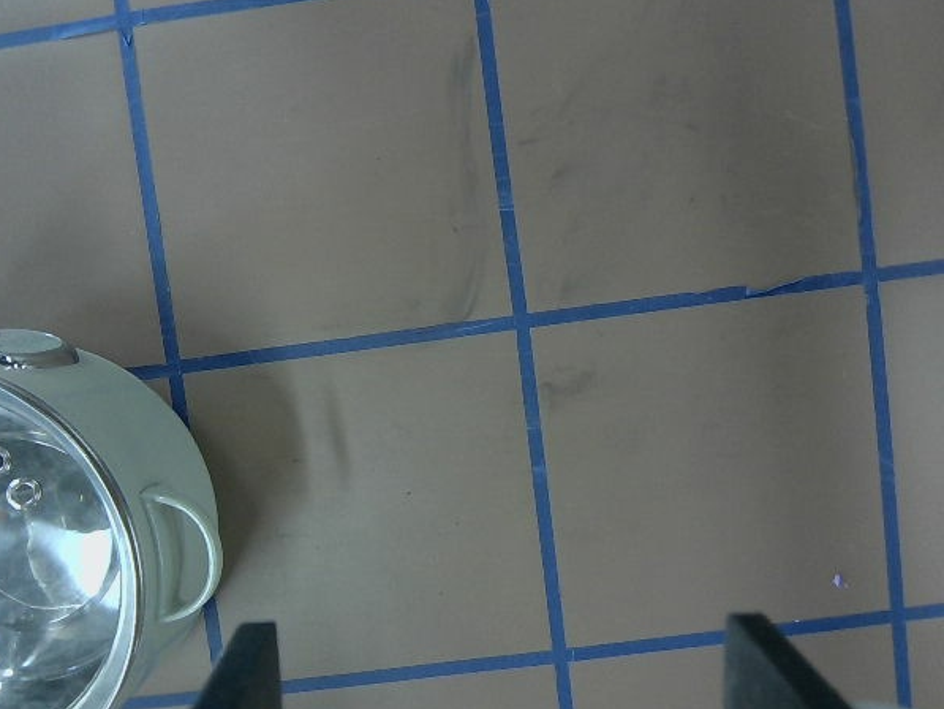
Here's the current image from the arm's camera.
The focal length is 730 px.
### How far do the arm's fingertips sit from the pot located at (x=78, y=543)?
35.1 cm.

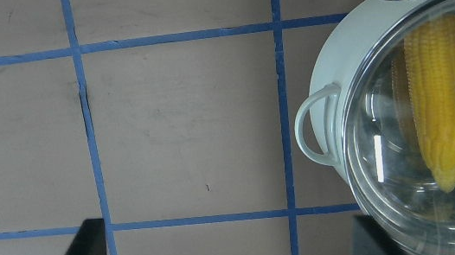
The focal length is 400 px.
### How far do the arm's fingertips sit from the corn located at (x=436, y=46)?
30.6 cm.

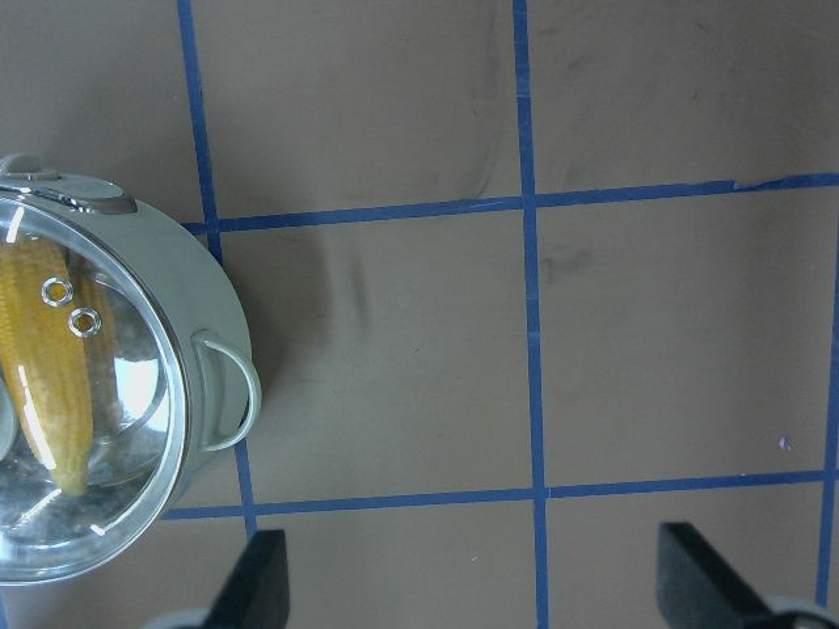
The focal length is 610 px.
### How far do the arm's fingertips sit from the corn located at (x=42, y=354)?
35.4 cm.

